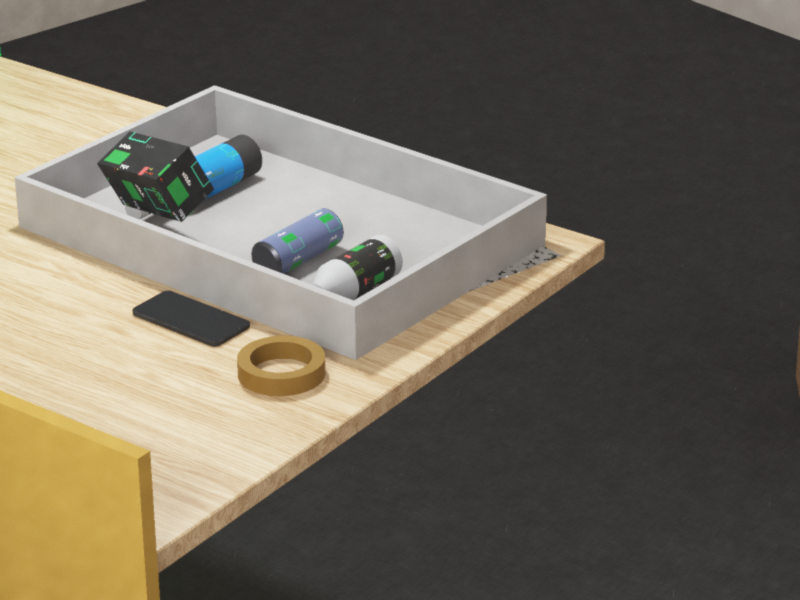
Give the depth of the box at pixel (x=155, y=176) relative to the camera.
A. 3.17 metres B. 1.55 metres C. 0.76 metres
=> A.
Give the depth of the can at pixel (x=299, y=241) relative to the camera.
A. 5.90 metres B. 3.19 metres
=> B.
Give the depth of pixel (x=77, y=163) relative to the camera.
A. 3.38 metres B. 1.94 metres
=> A.
